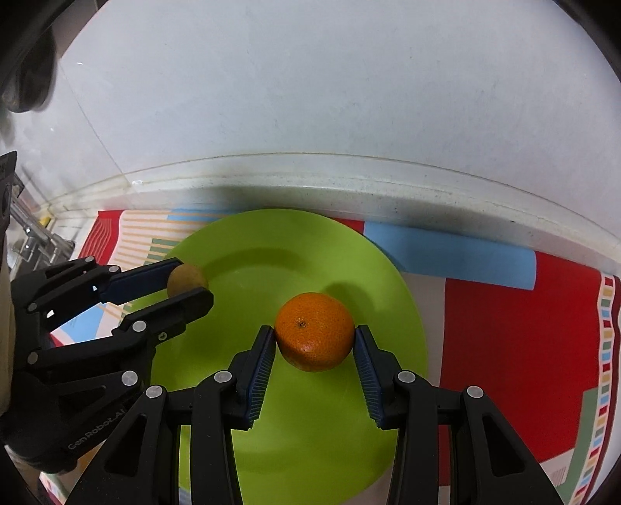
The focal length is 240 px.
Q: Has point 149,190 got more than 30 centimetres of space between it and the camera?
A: no
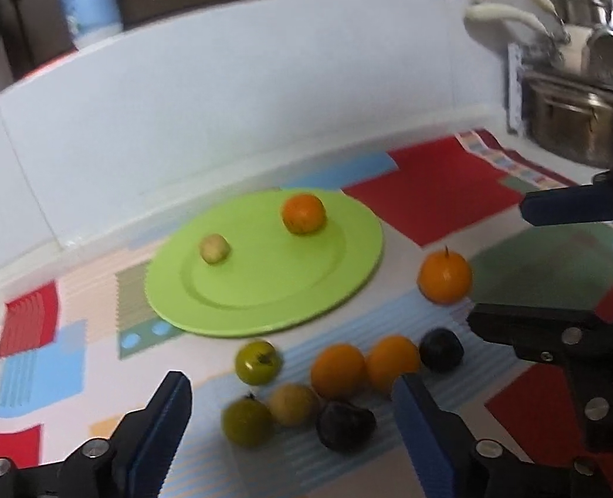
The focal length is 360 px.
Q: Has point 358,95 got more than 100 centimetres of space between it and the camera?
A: no
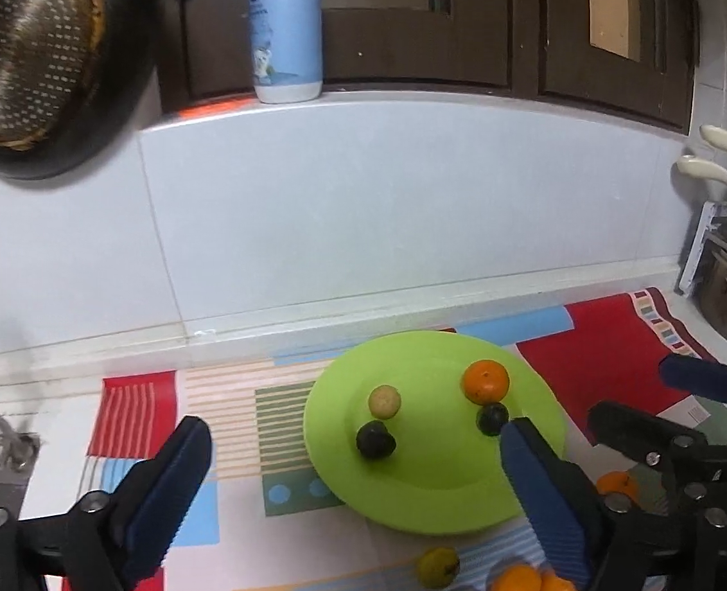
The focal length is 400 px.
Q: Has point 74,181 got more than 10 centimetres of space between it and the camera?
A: yes
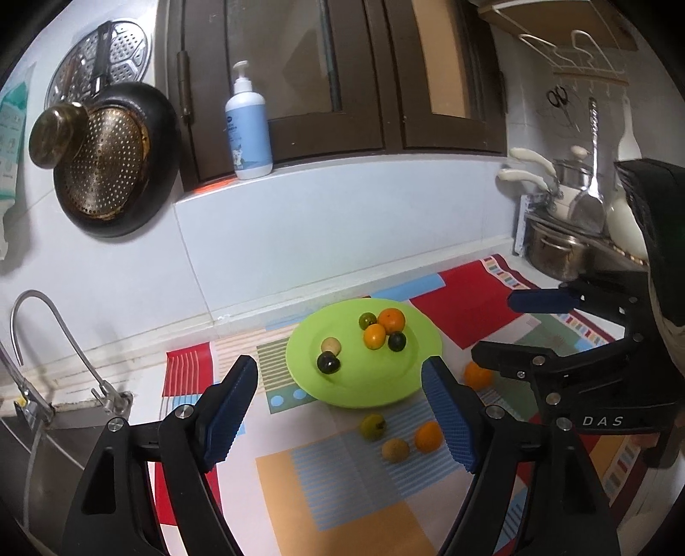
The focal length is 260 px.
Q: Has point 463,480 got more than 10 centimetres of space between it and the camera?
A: yes
